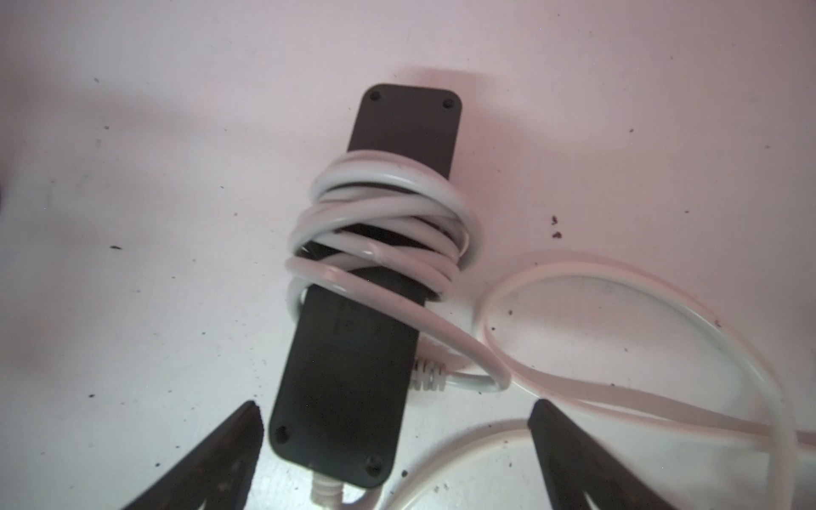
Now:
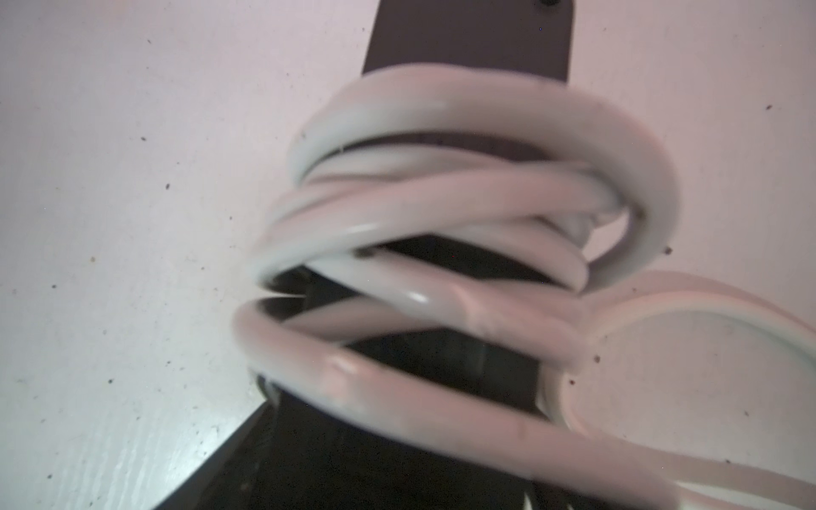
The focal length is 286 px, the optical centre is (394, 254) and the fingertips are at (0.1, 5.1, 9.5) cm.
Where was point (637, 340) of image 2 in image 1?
[539, 298]
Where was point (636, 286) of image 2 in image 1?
[537, 260]
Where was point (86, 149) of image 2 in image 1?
[191, 197]
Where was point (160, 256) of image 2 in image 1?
[231, 256]
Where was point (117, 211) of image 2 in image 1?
[208, 231]
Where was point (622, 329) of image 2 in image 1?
[524, 288]
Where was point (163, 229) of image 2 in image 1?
[233, 241]
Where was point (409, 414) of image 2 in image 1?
[357, 290]
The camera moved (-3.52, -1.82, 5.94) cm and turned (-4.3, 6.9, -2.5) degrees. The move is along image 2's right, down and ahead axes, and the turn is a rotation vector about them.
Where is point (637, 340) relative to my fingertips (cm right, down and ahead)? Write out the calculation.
Same point in image 1: (539, 298)
Lens distortion: small
Corrected for the turn = (539, 298) rotated by (4.3, -6.9, 2.5) degrees = (495, 280)
Disparity in x = 495 - 637 = -142 px
Pixels from centre = 495 - 394 = 101 px
Depth = (focal length * move right - pixels from centre * move ahead) / disparity = (286 * (-3.52) - 101 * 5.94) / (-142) = (-1006.72 - 599.94) / (-142) = -1606.66 / (-142) = 11.3 cm
Right of the camera ~ 9.7 cm
Down from the camera ~ 3.2 cm
From the fingertips = (right, down, depth) - fingertips = (9.7, 3.2, 11.3) - (0.1, 5.1, 9.5) = (9.6, -1.9, 1.8) cm
Between the fingers? no
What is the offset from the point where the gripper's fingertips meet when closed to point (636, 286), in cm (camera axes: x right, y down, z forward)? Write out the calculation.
Same point in image 1: (537, 260)
Lens distortion: small
Corrected for the turn = (537, 260) rotated by (4.3, -6.9, 2.5) degrees = (496, 244)
Disparity in x = 496 - 636 = -140 px
Pixels from centre = 496 - 394 = 102 px
Depth = (focal length * move right - pixels from centre * move ahead) / disparity = (286 * (-3.52) - 102 * 5.94) / (-140) = (-1006.72 - 605.88) / (-140) = -1612.6 / (-140) = 11.5 cm
Right of the camera = (x - centre x) * depth / focal length = (636 - 394) * 11.5 / 286 = 9.7 cm
Down from the camera = (y - centre y) * depth / focal length = (286 - 254) * 11.5 / 286 = 1.3 cm
From the fingertips = (right, down, depth) - fingertips = (9.7, 1.3, 11.5) - (0.1, 5.1, 9.5) = (9.6, -3.8, 2.0) cm
Between the fingers? no
